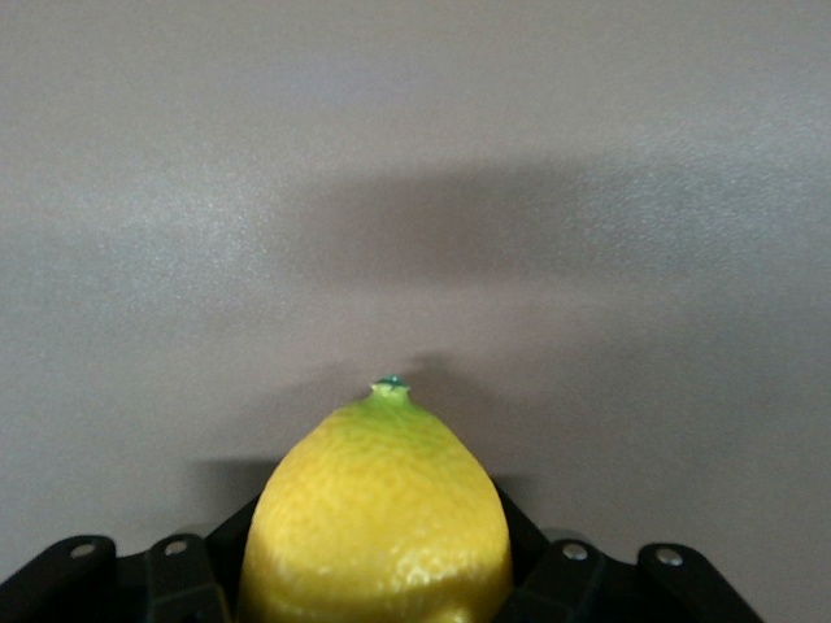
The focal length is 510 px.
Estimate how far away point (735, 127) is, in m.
0.14
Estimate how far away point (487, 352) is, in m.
0.15
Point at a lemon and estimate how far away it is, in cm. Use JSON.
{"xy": [379, 526], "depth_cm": 9.9}
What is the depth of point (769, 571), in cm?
15.9
